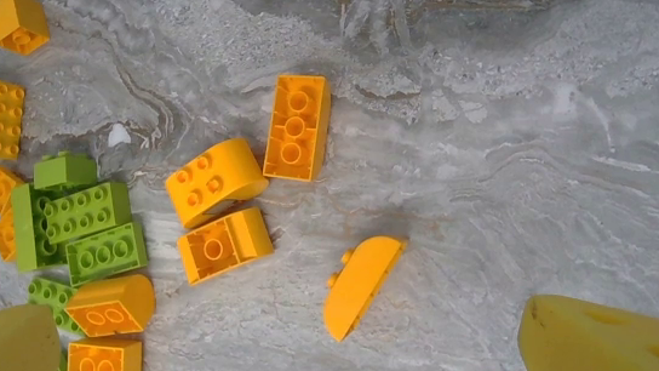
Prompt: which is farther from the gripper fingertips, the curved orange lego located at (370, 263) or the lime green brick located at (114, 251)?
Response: the lime green brick

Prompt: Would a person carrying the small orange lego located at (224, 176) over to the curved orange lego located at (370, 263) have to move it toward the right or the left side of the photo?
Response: right

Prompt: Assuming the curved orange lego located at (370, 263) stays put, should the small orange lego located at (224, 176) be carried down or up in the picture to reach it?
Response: down

